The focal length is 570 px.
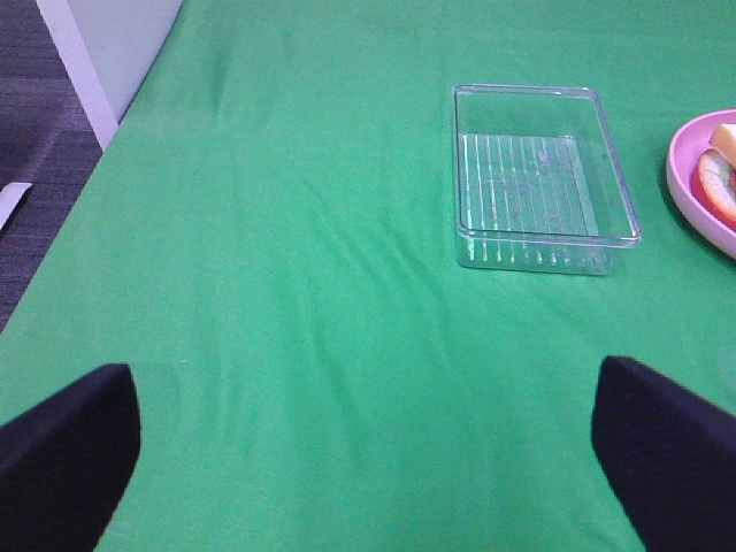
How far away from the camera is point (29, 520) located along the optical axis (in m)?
0.084

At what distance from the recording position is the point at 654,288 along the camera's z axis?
1.470ft

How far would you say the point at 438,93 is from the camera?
0.614m

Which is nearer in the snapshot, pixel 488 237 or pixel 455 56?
pixel 488 237

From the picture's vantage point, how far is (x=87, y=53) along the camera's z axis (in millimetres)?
518

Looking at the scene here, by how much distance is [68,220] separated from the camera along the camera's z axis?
19.29 inches

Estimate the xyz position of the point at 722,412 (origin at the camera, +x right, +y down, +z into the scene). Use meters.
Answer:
(0.059, 0.027, 0.094)

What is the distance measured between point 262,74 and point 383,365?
1.260 ft

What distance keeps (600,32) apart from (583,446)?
0.529 meters

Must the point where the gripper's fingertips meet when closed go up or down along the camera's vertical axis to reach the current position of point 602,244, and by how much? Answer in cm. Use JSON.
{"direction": "up", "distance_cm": 3.7}

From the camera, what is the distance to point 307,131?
0.571 meters

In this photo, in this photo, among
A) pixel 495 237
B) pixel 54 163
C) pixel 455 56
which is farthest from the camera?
pixel 54 163

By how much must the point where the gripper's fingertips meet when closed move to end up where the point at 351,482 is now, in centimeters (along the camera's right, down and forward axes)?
(-0.9, 11.1, 23.0)

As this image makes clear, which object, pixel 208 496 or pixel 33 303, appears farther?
pixel 33 303

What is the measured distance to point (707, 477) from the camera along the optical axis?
0.086 meters

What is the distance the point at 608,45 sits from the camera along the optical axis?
26.56 inches

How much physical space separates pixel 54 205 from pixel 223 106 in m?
1.076

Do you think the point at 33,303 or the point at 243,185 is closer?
the point at 33,303

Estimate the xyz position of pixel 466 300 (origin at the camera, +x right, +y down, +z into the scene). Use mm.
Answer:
(78, 38, 437)

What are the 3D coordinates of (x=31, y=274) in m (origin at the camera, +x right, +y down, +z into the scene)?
(-0.768, 0.054, 1.318)

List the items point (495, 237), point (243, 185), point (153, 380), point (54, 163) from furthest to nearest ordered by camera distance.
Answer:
1. point (54, 163)
2. point (243, 185)
3. point (495, 237)
4. point (153, 380)

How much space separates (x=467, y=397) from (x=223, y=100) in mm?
401

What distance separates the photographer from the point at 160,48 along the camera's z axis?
66.4cm

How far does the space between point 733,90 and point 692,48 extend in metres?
0.084

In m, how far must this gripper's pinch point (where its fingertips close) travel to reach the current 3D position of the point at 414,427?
0.268

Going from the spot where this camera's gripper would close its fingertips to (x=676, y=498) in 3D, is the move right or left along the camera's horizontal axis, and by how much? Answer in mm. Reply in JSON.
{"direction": "right", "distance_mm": 51}

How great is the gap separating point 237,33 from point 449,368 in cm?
49.8
